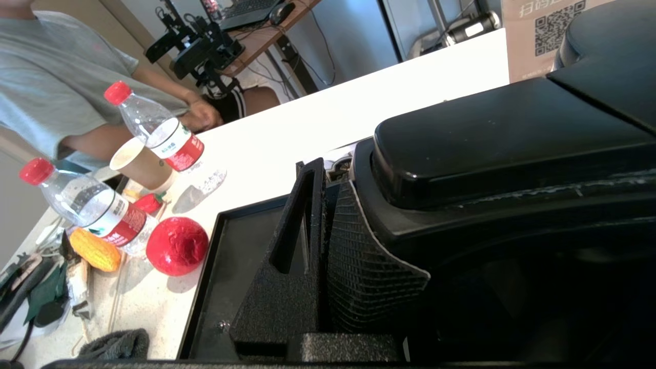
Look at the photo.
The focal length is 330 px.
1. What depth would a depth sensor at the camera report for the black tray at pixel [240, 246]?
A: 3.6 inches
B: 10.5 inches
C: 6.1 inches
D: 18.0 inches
D
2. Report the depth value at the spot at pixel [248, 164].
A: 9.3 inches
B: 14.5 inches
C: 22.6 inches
C
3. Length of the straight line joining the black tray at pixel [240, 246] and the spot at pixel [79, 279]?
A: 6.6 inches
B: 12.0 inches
B
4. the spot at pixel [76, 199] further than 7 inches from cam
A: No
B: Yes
B
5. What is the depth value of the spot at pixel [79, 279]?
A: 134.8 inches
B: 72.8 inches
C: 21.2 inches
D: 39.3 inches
C
